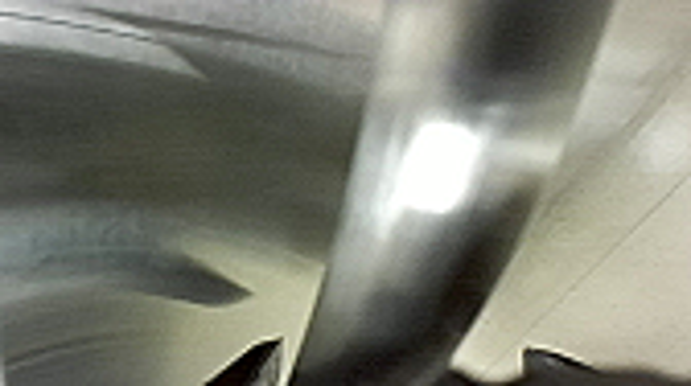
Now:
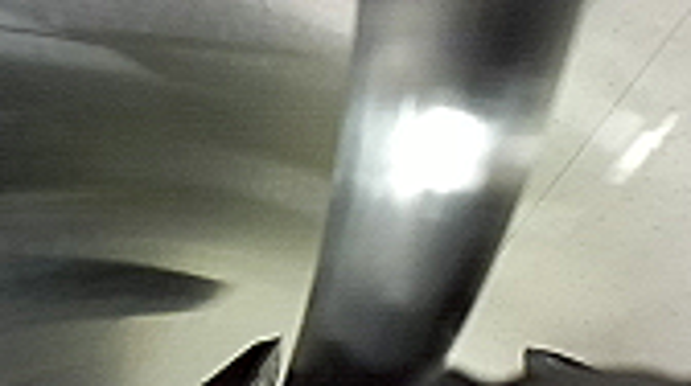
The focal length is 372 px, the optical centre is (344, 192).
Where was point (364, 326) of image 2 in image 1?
moved
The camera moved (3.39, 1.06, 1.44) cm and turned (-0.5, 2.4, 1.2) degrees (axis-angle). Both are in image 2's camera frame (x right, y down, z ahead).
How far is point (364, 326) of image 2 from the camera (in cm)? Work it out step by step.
In image 1: it moved, so can't triangulate
Depth ≈ 8.2 cm
